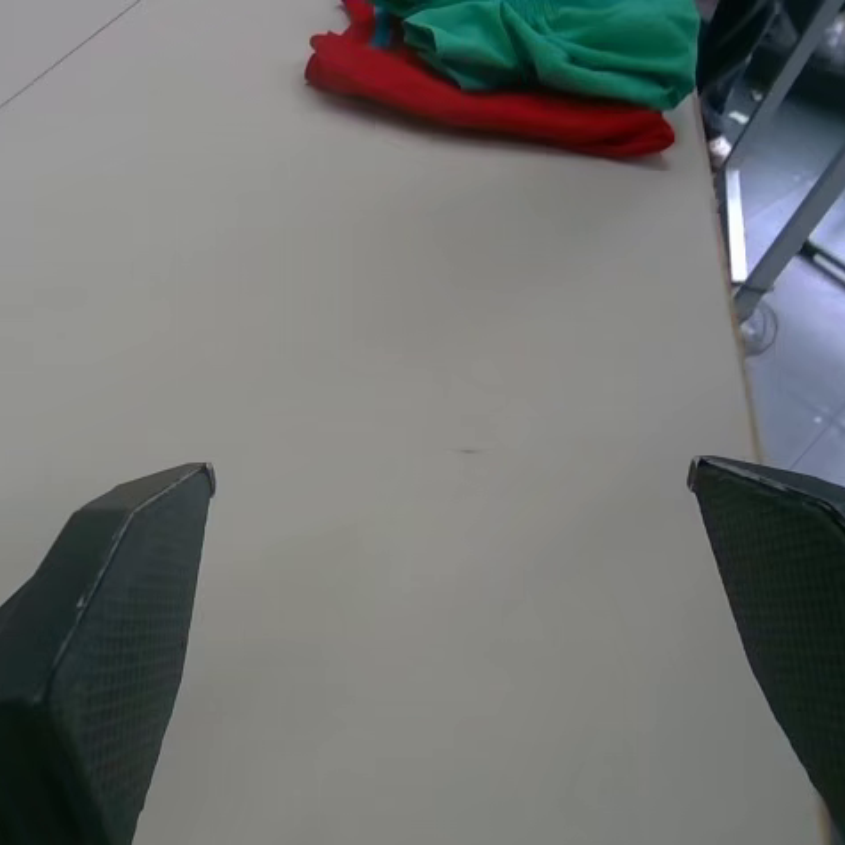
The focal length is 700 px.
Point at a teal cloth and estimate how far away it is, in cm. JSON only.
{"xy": [607, 48], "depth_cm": 42.5}
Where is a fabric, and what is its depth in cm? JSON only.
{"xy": [346, 66], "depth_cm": 40.4}
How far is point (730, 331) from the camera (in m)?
0.346
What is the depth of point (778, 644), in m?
0.080
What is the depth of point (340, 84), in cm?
41.1
